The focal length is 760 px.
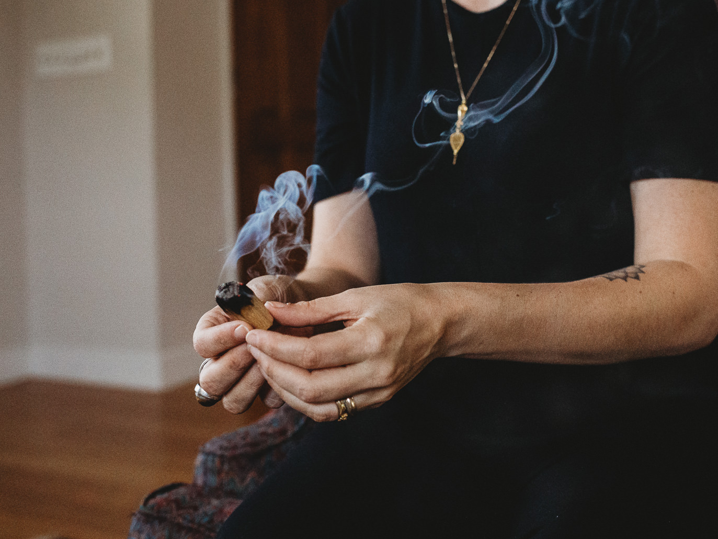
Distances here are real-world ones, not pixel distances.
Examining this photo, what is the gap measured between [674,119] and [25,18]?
3291 millimetres

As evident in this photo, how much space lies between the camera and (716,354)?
2.58 feet

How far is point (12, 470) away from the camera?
2310 millimetres

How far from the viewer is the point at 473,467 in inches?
31.1

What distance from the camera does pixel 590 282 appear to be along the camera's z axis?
0.70m

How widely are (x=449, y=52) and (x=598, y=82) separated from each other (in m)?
0.19

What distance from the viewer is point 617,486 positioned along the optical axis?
0.66 m

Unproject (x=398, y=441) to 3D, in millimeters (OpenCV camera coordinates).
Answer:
(44, 191, 840)

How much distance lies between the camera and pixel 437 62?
3.05 feet

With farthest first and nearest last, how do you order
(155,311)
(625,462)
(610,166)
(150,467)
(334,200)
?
(155,311)
(150,467)
(334,200)
(610,166)
(625,462)

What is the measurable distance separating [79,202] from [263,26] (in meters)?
1.14

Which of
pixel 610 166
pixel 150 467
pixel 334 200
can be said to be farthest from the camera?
pixel 150 467

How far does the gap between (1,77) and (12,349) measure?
3.84 feet

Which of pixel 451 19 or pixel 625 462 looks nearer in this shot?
pixel 625 462

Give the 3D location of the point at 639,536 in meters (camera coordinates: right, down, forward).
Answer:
(0.24, 0.23, 0.64)

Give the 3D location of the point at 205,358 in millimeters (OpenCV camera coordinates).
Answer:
(-147, 85, 737)

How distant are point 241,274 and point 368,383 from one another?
3.19m

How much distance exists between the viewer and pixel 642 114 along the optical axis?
2.55 ft

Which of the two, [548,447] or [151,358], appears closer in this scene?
[548,447]

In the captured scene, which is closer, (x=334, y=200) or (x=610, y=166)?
(x=610, y=166)

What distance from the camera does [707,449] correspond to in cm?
72

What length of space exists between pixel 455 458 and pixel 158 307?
257 cm

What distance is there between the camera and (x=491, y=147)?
85cm
